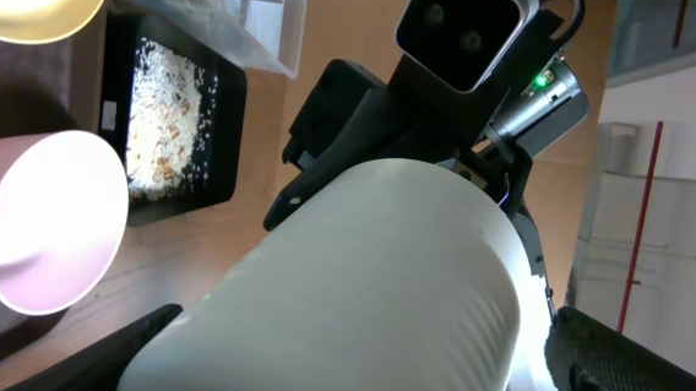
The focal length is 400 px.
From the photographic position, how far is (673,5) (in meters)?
2.651

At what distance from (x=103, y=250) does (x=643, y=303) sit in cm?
340.5

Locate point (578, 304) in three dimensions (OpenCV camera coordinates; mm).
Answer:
(1865, 880, 3132)

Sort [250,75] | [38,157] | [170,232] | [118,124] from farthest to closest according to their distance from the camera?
1. [250,75]
2. [170,232]
3. [118,124]
4. [38,157]

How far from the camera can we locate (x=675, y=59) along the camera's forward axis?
2604 mm

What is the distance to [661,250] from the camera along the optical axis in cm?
265.4

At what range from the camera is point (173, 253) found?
52.2cm

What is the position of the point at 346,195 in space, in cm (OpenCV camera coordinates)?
(0.0, 0.0, 9.9)

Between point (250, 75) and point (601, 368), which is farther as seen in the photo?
point (250, 75)

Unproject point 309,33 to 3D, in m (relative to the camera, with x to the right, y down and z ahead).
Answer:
(-0.091, -0.385, 0.943)

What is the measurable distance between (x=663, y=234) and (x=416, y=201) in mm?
3356

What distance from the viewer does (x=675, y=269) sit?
2563 mm

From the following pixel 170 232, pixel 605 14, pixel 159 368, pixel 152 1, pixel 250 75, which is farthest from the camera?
pixel 605 14

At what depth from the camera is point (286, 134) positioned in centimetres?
96.9

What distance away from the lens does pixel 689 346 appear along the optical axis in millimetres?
2467

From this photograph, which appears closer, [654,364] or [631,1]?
[654,364]

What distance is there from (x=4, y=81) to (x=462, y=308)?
0.318m

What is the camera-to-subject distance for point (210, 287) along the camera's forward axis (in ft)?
2.206

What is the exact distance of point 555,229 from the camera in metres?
0.956

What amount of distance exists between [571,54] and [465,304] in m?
1.016

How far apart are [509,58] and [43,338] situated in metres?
0.394

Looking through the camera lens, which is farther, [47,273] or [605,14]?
[605,14]

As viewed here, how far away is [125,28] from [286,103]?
65.1 cm
